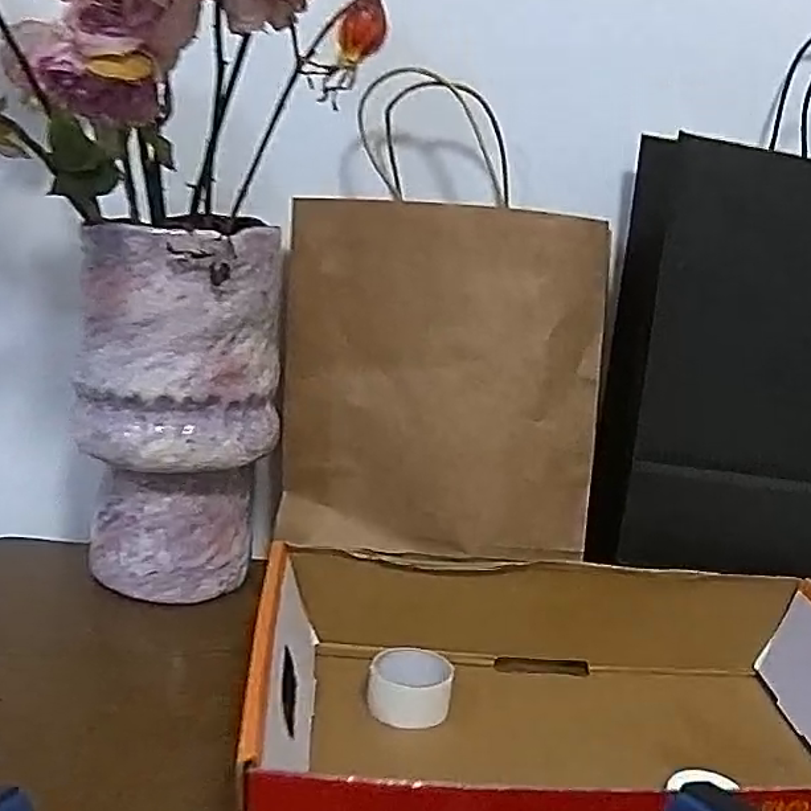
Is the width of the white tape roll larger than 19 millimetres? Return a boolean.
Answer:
True
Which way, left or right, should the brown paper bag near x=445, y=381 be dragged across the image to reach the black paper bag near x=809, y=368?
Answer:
Right.
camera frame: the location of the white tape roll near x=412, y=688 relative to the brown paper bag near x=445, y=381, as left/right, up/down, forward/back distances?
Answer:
Left: 28 millimetres, then down: 177 millimetres, then back: 108 millimetres.
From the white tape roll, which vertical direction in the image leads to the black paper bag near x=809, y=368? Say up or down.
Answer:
Up.
